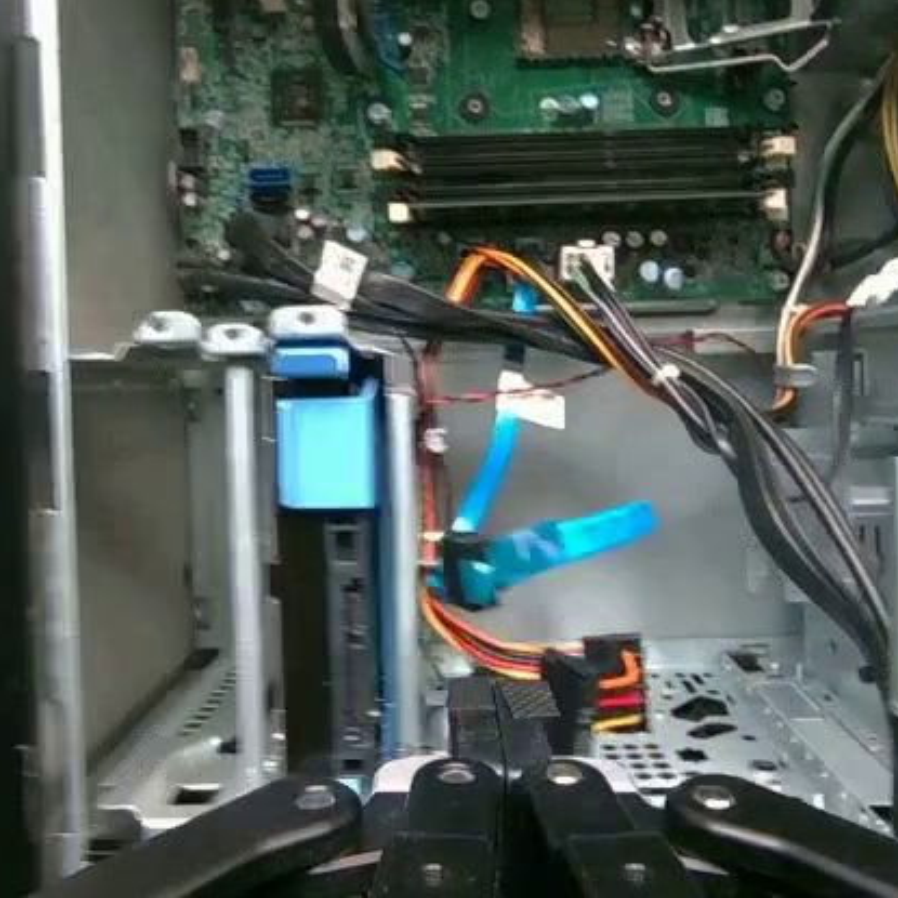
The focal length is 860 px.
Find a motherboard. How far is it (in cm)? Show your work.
Pixel: (440, 59)
Opposite edges: (181, 79), (791, 86)
Span in pixels = sqrt((791 - 181)^2 + (86 - 79)^2) = 610 px
True span ≈ 24.2 cm
Distance from the camera = focal length * true span / span in pixels = 860 * 24.2 / 610 = 34.1 cm
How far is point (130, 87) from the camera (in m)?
0.298
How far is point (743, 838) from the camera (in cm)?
10.2
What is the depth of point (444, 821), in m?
0.104
